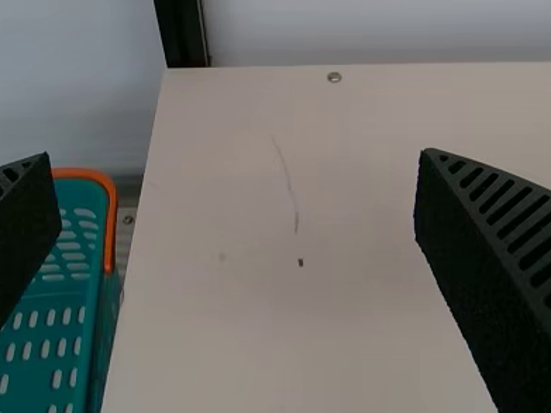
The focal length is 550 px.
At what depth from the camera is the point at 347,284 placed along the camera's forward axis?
0.402 m

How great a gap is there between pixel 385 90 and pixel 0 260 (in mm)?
456

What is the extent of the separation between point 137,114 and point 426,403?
0.459m

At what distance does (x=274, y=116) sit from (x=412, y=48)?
19.4 cm

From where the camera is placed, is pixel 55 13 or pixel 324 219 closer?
pixel 324 219

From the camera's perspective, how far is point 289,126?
492 mm

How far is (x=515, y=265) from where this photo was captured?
87mm

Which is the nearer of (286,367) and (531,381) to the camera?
(531,381)

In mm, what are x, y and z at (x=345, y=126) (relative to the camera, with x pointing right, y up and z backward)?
(63, 73, -491)

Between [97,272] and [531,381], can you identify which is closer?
[531,381]

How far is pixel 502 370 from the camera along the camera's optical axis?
9.1 centimetres

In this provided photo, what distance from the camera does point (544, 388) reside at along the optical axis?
0.256 feet

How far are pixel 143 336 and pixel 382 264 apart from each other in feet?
0.581

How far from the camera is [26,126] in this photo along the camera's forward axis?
0.662 m

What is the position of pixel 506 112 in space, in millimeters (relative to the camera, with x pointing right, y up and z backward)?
(212, 87, -498)

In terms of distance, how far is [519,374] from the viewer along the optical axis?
0.279 ft

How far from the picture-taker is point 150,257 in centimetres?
41.6

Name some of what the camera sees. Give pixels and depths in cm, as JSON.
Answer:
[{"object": "basket", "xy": [110, 199], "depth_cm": 48.2}]
